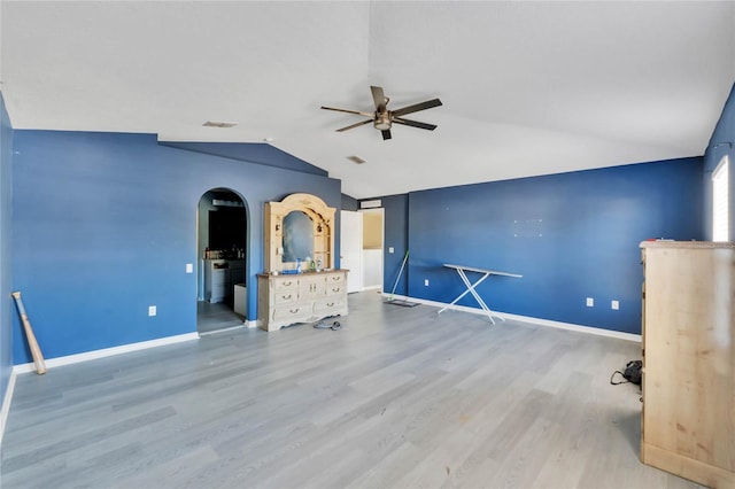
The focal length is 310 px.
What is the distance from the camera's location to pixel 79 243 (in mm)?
3250

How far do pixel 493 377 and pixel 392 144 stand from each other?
3.14 meters

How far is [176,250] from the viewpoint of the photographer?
3.87 meters

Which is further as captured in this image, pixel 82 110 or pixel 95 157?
pixel 95 157

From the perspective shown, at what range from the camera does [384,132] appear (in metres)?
3.15

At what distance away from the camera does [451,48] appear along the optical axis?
203 cm

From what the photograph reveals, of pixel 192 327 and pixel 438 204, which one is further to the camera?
pixel 438 204

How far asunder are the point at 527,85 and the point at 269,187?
146 inches

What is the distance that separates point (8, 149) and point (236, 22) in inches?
95.7

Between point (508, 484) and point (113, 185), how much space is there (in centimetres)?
443

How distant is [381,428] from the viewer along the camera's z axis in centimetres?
211

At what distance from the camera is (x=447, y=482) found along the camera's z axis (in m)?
1.64

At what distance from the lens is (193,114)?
10.1ft

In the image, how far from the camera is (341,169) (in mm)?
5559

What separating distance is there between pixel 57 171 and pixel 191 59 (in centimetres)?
229

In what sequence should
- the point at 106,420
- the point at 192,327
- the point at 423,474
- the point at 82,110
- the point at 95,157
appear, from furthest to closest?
1. the point at 192,327
2. the point at 95,157
3. the point at 82,110
4. the point at 106,420
5. the point at 423,474

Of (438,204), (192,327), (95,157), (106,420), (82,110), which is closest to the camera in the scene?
(106,420)

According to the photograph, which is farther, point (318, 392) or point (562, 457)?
point (318, 392)

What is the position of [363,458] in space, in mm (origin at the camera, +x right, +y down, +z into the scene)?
(-24, 1254, 1814)

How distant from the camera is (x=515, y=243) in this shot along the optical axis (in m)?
5.01

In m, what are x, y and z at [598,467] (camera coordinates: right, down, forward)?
(1.31, 1.26, 1.75)

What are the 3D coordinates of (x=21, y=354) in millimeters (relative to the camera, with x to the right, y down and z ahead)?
(-3303, 1046, 2957)

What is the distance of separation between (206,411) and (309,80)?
2.77 metres
